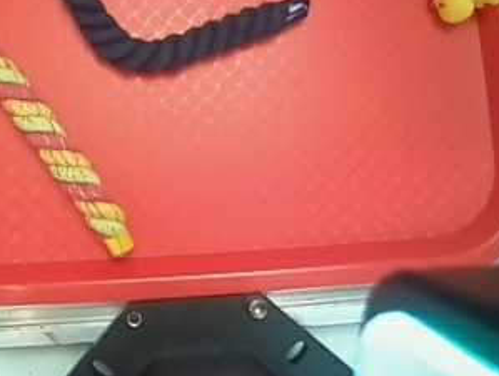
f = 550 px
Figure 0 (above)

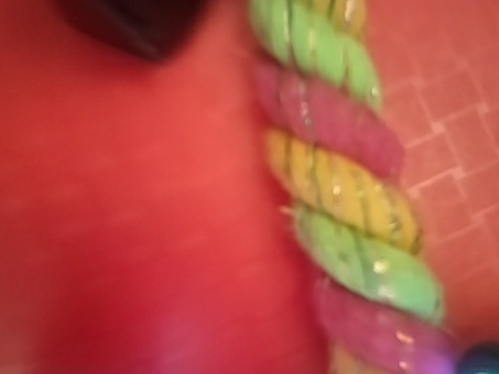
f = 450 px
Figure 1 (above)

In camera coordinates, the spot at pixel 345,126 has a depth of 72 millimeters.
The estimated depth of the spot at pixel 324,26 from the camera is 74 millimeters.
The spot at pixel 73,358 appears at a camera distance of 80 millimeters.
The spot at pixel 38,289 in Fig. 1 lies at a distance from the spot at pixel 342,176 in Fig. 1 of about 58 millimeters.
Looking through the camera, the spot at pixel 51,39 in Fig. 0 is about 272 millimeters away.
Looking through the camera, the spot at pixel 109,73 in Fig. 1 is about 82 millimeters away.
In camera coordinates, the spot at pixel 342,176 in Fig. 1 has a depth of 72 millimeters.
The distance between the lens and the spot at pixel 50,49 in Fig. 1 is 83 millimeters.
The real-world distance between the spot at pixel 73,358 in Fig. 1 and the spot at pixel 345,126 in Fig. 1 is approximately 63 millimeters.
